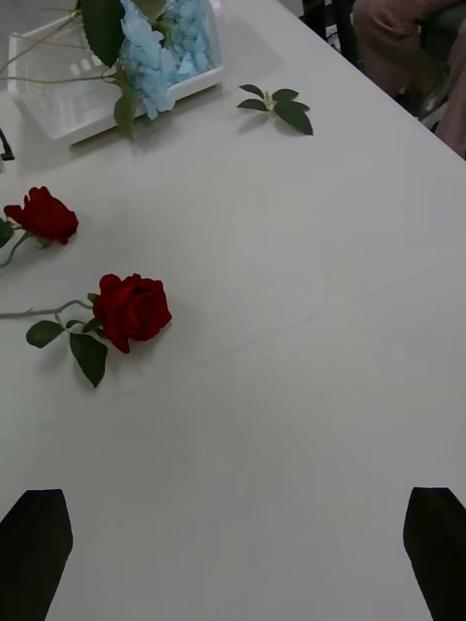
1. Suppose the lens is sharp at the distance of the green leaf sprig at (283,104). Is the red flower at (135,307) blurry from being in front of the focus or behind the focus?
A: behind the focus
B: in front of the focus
B
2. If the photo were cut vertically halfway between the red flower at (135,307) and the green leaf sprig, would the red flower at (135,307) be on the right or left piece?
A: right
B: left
B
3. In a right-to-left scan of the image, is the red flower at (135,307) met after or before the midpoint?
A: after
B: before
A
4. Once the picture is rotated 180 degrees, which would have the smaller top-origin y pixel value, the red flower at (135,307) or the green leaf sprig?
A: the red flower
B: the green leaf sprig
A
